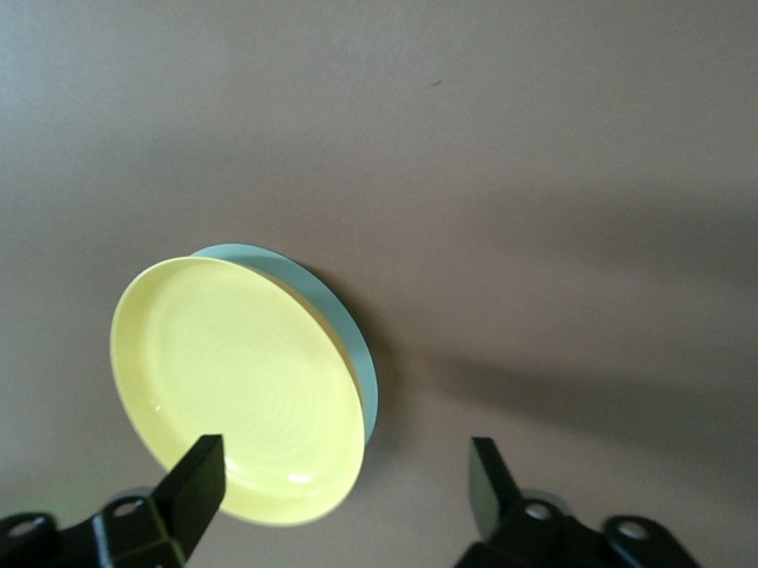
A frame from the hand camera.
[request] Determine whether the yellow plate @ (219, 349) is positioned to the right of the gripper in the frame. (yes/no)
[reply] No
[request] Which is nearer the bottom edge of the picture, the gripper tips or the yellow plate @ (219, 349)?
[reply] The gripper tips
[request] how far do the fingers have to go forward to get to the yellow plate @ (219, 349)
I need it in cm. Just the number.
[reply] 13.4
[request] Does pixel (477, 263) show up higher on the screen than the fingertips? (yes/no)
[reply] Yes
